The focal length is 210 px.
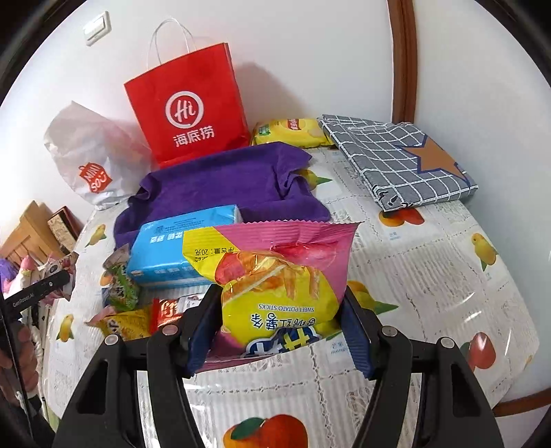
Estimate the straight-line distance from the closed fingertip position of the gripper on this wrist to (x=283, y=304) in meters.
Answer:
0.046

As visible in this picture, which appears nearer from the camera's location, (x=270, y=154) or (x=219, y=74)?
(x=219, y=74)

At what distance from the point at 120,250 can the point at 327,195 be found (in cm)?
33.3

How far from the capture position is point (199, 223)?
24.9 centimetres

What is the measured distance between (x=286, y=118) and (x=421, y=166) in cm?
36.6

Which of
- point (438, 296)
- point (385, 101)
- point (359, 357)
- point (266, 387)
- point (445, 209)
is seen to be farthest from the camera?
point (385, 101)

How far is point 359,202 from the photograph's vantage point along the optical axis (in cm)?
32.1

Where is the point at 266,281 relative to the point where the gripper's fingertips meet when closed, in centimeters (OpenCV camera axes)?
(-0.7, -1.7, -4.4)

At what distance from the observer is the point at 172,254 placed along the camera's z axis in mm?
226

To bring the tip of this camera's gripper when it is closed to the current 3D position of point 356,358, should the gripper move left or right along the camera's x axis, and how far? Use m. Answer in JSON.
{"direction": "right", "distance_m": 0.030}

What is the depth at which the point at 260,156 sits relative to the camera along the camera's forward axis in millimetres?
431

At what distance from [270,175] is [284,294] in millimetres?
324

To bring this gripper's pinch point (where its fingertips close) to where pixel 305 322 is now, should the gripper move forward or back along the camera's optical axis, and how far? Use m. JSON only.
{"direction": "back", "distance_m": 0.044}

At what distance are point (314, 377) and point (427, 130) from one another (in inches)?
24.97

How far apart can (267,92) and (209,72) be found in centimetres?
20.0

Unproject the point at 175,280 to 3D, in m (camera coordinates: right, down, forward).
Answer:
(-0.132, 0.057, 0.241)

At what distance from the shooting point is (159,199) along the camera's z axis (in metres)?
0.406

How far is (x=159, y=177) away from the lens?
0.436 meters

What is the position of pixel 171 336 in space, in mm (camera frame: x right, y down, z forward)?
(-40, 38, 65)

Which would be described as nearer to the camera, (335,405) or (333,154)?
(335,405)

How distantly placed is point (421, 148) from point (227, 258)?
1.659ft

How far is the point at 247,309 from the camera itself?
3.22 inches

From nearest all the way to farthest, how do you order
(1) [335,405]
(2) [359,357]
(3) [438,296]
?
1. (2) [359,357]
2. (1) [335,405]
3. (3) [438,296]

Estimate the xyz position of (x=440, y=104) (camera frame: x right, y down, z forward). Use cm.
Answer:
(40.5, -32.6, 34.1)

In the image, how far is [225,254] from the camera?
103 mm

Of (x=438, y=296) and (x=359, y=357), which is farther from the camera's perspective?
(x=438, y=296)

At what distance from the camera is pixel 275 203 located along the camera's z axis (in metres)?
0.292
